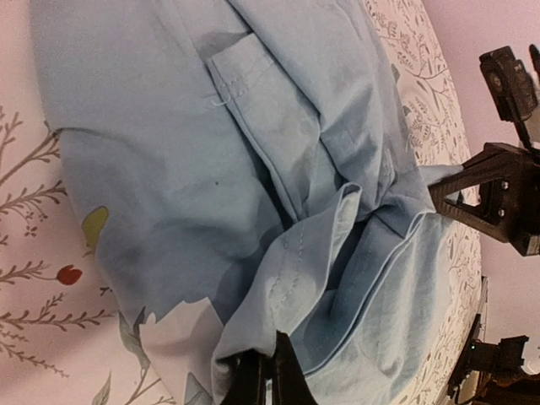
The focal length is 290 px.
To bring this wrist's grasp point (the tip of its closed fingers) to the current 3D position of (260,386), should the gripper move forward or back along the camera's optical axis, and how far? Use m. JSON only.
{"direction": "back", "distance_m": 0.030}

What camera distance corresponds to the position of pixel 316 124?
0.156 meters

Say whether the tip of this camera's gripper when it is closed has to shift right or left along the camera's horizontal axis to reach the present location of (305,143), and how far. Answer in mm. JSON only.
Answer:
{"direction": "right", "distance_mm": 19}

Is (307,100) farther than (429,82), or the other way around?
(429,82)

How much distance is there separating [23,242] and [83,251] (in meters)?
0.025

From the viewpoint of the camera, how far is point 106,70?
0.092 m

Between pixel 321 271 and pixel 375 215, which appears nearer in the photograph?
pixel 321 271

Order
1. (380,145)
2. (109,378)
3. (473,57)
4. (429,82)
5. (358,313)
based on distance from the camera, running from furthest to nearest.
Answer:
(473,57)
(429,82)
(380,145)
(358,313)
(109,378)

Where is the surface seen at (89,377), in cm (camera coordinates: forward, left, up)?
(8.7, 7.3, -7.4)

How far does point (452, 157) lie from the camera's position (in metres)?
0.367

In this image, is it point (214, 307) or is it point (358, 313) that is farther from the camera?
point (358, 313)

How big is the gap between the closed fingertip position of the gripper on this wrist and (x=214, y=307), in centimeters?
2.6

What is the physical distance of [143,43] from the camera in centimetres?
10.2

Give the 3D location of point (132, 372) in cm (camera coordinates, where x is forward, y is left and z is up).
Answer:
(9.9, 5.8, -7.5)

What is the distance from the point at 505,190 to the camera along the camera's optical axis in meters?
0.157

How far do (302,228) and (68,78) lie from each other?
0.113 meters

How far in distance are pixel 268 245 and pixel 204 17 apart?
114mm

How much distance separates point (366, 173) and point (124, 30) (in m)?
0.147

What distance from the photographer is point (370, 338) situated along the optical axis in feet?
0.535

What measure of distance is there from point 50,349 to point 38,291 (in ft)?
0.080

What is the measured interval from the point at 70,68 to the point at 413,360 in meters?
0.287

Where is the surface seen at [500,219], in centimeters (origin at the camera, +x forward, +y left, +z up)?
(16.2, -17.0, -1.5)

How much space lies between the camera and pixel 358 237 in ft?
0.567

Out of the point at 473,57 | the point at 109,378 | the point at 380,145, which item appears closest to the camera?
the point at 109,378

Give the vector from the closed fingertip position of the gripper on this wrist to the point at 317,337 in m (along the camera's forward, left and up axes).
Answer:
(0.041, -0.025, -0.019)

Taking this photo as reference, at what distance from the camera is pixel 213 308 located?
0.340ft

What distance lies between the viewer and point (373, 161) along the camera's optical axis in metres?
0.160
